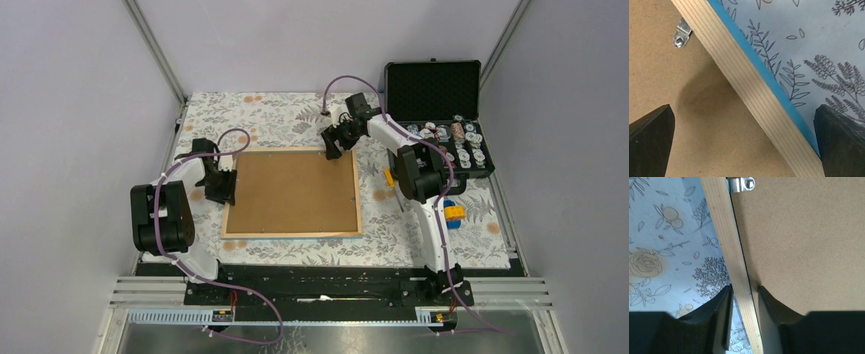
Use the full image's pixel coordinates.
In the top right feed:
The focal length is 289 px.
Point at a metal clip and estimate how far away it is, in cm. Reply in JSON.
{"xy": [681, 34], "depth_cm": 15.6}
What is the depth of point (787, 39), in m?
0.149
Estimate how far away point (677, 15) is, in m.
0.157
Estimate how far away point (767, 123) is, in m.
0.152
